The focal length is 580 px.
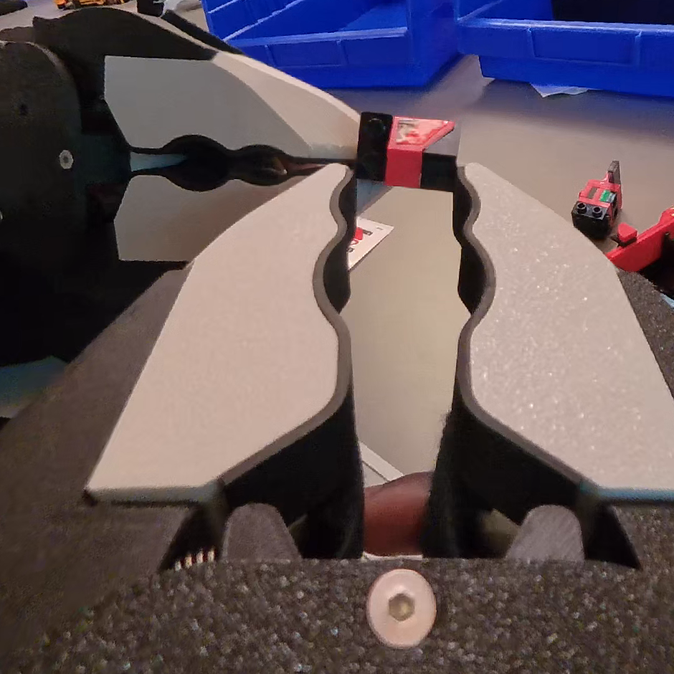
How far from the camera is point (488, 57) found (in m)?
0.392

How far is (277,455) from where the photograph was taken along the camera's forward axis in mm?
73

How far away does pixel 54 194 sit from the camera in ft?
0.614

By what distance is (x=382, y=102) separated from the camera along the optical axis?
447mm

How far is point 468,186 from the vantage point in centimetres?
11.1

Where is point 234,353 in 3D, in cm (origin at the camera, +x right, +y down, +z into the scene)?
(-1.3, 0.1, 8.4)

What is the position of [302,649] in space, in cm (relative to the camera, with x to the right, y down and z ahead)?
(-0.2, 2.4, 5.5)

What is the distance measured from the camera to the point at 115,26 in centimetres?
16.1

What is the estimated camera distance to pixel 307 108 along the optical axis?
0.468ft

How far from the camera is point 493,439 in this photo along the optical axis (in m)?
0.072

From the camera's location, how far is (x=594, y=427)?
71 millimetres

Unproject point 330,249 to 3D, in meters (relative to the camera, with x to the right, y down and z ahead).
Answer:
(0.000, -0.016, 0.099)
